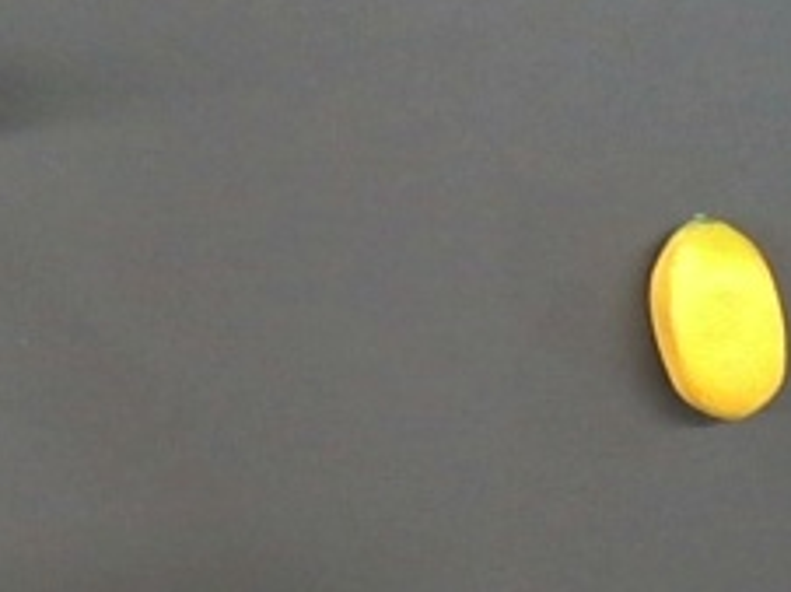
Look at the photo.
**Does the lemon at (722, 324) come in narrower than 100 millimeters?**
Yes

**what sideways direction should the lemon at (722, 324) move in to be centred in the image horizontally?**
Left

